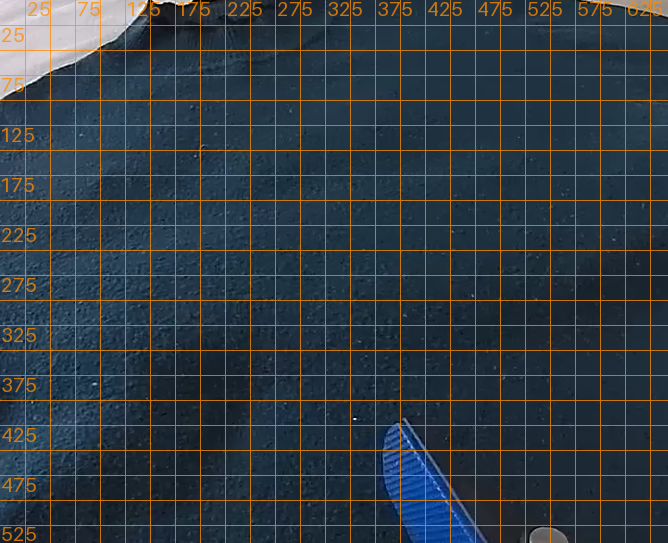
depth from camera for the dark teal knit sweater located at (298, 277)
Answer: Approximately 24.1 cm
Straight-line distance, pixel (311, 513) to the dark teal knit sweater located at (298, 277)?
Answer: Approximately 9.9 cm
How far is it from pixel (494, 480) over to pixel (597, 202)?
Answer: Approximately 13.6 cm
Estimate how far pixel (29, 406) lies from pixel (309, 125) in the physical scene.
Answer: Approximately 20.4 cm
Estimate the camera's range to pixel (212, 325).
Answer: Approximately 23.2 cm
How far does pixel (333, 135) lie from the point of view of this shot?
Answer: Approximately 29.6 cm
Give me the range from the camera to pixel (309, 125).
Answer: Approximately 30.5 cm
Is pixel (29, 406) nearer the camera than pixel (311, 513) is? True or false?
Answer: False
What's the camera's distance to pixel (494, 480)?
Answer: Approximately 18.3 cm
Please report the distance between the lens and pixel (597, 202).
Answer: Approximately 24.5 cm
